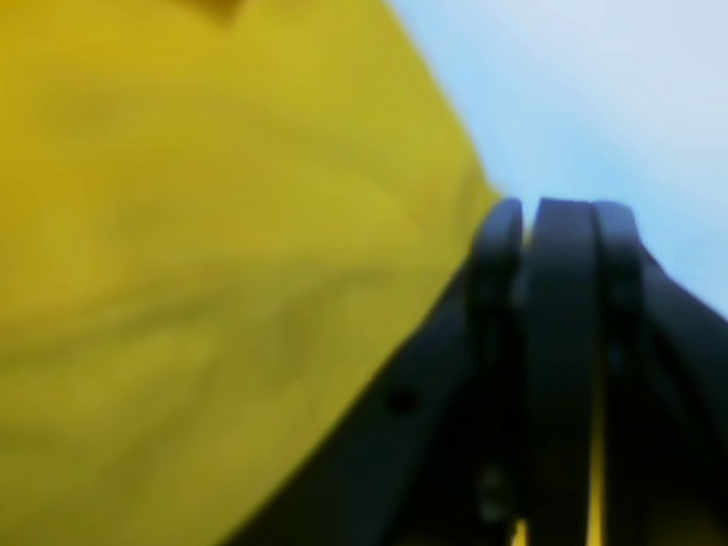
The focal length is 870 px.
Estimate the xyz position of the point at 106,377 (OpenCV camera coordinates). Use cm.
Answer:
(-3.8, 1.7, 14.5)

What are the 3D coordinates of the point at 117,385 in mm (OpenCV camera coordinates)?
(-36, 18, 145)

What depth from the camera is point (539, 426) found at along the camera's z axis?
8.6 cm

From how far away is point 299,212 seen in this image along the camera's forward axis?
0.142 m

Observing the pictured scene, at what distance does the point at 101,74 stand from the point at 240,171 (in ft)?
0.083

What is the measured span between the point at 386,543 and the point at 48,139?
103 mm

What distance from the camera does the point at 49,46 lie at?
5.86 inches

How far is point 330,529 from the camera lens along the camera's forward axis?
70 mm

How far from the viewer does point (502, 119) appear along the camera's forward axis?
149 mm

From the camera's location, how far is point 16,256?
0.150 meters

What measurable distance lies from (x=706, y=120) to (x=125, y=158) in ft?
0.311

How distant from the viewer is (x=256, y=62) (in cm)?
14.5

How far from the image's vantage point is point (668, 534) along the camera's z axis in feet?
0.279

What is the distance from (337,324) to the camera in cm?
14.0

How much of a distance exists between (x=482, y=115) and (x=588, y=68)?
0.065 ft

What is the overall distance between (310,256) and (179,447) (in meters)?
0.036

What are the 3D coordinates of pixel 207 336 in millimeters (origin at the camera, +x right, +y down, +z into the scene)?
(-23, 10, 142)

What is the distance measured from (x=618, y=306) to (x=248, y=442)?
7.2 cm
